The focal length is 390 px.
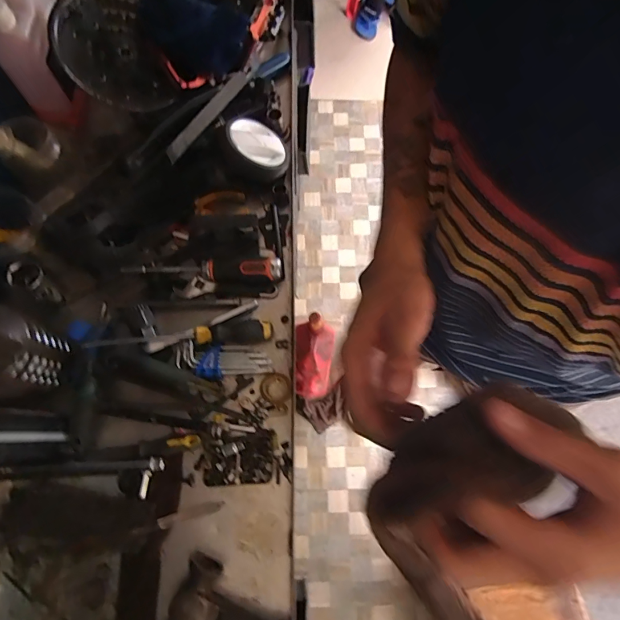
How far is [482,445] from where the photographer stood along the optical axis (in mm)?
221

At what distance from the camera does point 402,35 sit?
361 millimetres

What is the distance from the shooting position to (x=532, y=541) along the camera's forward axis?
7.91 inches

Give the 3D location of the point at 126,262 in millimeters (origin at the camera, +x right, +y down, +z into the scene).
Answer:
(-272, -71, 585)

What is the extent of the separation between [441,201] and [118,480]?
0.502 metres

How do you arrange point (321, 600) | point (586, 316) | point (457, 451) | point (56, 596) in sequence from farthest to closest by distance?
point (321, 600) > point (56, 596) > point (586, 316) > point (457, 451)

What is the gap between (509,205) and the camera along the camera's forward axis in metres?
0.263

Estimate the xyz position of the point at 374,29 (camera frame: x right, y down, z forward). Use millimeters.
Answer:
(309, -1352, 1893)

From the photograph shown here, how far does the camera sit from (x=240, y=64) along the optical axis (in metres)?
0.572

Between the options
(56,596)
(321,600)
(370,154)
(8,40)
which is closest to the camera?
(56,596)

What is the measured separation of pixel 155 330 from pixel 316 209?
1.217m

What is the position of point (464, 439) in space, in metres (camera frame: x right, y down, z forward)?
(0.090, 0.076, 0.229)

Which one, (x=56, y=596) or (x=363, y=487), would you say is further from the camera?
(x=363, y=487)

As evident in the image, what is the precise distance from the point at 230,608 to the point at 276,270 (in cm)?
42.0

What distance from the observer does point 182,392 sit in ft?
1.695

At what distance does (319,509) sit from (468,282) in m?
1.204

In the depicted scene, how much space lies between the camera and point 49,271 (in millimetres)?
557

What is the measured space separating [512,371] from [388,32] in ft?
6.740

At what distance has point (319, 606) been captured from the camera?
1.231 metres

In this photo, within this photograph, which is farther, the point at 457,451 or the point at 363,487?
the point at 363,487

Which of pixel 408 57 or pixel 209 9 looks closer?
pixel 408 57

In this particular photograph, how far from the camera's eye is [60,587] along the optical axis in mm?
464

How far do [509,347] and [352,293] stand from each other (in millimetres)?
1083
